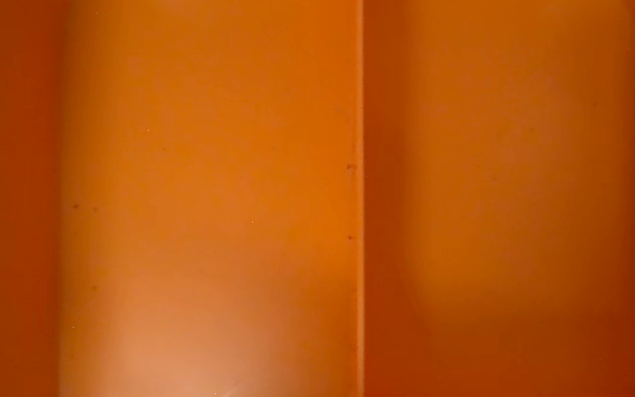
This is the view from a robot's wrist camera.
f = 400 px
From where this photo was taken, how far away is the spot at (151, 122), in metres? 0.104
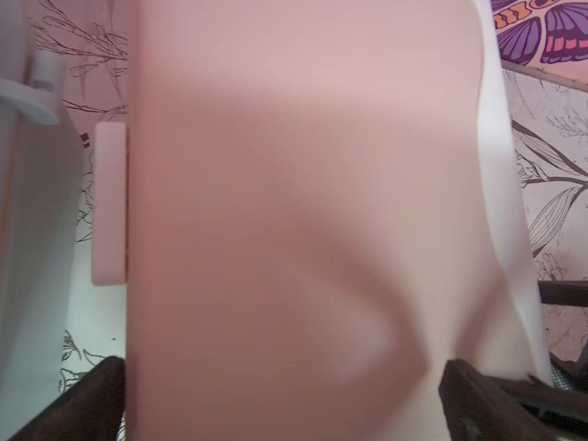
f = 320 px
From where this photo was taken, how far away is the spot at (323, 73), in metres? 0.095
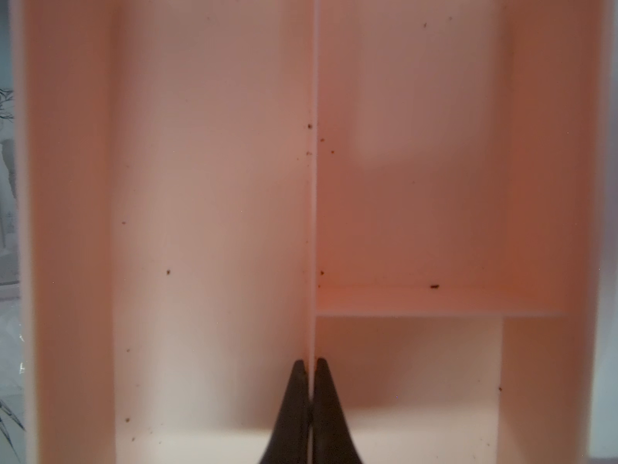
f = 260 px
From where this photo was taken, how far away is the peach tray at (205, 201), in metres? 0.098
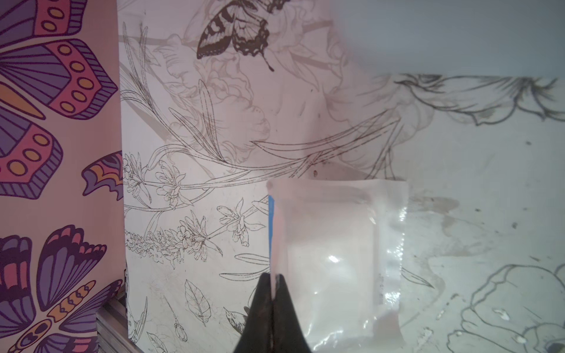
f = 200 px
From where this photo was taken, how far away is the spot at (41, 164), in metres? 0.219
